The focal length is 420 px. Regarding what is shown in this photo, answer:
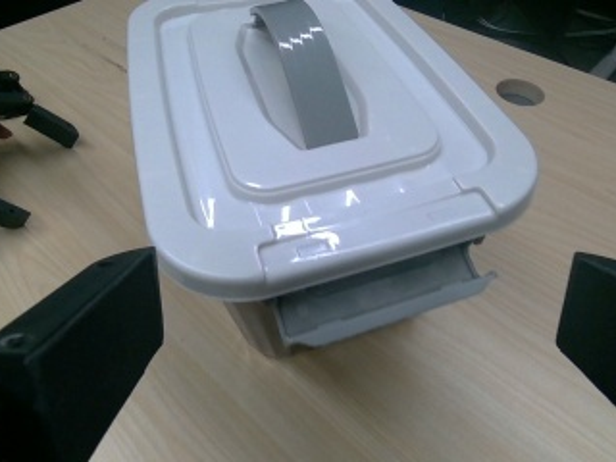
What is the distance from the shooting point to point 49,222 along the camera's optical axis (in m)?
0.33

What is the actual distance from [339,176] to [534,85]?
0.38 metres

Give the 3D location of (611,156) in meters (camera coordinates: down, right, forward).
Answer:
(-0.068, 0.277, 0.374)

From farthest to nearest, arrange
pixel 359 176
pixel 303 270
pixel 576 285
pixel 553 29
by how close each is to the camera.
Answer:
pixel 553 29, pixel 359 176, pixel 303 270, pixel 576 285

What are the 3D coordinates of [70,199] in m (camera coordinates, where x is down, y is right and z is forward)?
(-0.026, -0.196, 0.348)

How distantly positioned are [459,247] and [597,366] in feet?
0.37

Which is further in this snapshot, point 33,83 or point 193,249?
point 33,83

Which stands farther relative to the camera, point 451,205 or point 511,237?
point 511,237

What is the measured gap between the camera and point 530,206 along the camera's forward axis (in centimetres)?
33.7

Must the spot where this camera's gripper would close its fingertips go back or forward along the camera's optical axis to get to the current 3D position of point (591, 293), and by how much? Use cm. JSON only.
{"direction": "back", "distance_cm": 3.5}

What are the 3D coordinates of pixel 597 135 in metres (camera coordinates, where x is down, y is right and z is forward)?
(-0.092, 0.278, 0.393)

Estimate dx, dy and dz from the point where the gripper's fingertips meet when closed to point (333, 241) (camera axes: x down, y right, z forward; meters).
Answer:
(-0.003, -0.002, 0.043)

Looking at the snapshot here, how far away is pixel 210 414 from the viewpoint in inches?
9.56

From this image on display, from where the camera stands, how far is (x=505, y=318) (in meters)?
0.28

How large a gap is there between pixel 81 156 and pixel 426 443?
0.36m

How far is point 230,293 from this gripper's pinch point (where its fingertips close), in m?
0.06

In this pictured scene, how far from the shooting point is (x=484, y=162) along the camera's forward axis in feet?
0.60

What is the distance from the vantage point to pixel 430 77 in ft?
0.71

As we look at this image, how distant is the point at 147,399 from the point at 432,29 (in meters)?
0.51

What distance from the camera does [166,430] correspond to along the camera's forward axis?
23.8 centimetres

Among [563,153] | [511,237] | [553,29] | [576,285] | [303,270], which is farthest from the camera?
[553,29]

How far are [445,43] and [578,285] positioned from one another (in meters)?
0.50

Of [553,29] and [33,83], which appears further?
[553,29]

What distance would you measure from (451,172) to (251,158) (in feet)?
0.28

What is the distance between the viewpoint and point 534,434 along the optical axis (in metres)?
0.23

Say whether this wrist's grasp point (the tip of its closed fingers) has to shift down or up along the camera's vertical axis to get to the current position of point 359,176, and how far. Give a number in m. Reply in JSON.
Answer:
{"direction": "up", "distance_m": 0.029}

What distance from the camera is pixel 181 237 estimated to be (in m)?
0.16
